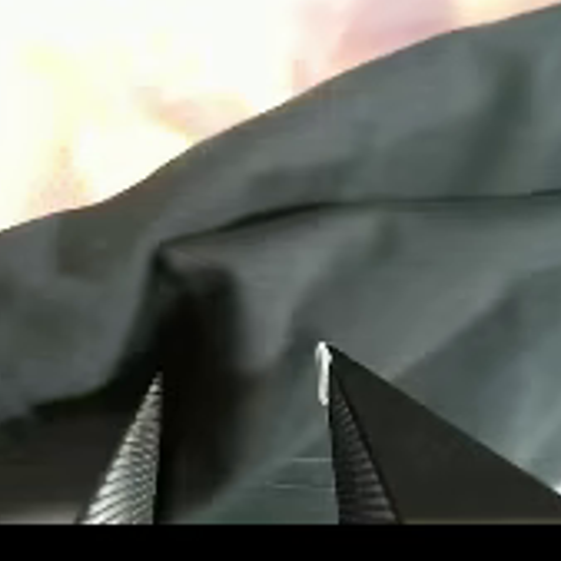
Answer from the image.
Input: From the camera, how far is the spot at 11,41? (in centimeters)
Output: around 16.8 centimetres
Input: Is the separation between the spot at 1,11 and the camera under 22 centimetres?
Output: yes
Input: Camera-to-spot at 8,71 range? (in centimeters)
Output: around 17.0 centimetres
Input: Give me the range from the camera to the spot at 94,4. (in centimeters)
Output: around 17.4 centimetres
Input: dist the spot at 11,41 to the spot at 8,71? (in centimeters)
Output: around 0.6 centimetres
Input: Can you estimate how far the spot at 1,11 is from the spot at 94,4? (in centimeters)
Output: around 2.1 centimetres
